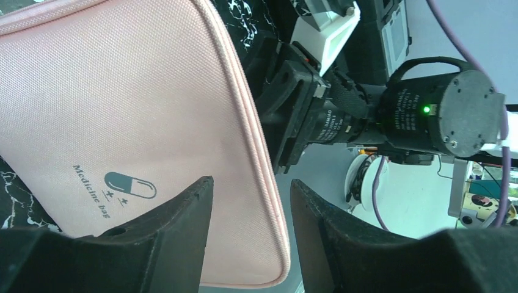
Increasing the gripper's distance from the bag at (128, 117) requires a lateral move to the right.
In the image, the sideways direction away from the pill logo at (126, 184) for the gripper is right.
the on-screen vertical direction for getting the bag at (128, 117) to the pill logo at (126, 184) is down
